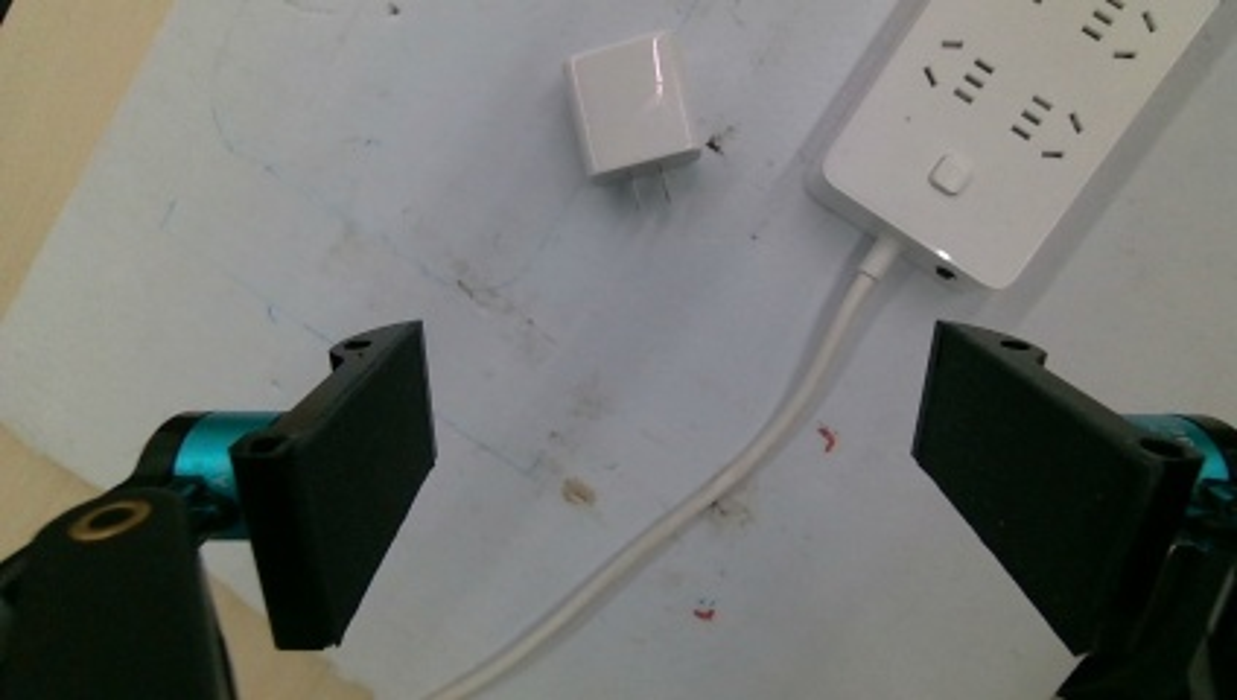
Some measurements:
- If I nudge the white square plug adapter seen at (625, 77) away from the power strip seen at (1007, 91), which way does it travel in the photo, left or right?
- left
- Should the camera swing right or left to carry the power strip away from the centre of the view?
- left
